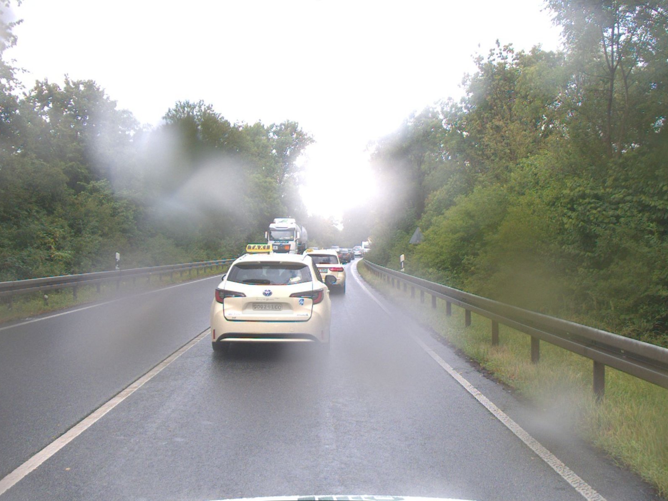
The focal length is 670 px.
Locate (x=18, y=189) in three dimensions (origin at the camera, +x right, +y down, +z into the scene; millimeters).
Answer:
(-12742, -2334, 26923)

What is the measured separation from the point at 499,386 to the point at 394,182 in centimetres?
4222

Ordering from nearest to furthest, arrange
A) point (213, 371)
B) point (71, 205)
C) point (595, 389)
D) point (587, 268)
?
1. point (595, 389)
2. point (213, 371)
3. point (587, 268)
4. point (71, 205)

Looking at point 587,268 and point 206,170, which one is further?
point 206,170

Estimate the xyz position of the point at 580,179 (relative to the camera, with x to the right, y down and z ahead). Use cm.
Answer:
(569, -156, 1569)

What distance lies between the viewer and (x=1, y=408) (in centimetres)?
638

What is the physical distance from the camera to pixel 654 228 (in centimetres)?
1340

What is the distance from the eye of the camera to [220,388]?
24.3 feet

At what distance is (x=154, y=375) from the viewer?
809 centimetres

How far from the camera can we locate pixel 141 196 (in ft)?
118

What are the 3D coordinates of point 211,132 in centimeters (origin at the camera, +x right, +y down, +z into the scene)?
(-1080, -996, 5926)

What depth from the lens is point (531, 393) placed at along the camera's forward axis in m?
7.02

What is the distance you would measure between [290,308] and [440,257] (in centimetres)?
1780

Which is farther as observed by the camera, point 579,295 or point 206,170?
point 206,170

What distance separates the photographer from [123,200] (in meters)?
36.0

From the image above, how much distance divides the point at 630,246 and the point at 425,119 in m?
36.9

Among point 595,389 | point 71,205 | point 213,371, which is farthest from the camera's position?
point 71,205

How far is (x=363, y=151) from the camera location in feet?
167

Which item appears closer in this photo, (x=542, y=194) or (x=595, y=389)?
(x=595, y=389)

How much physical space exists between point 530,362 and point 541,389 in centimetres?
163

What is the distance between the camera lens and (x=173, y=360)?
362 inches

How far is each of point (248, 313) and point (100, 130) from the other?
99.2ft

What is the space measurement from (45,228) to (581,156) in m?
17.3
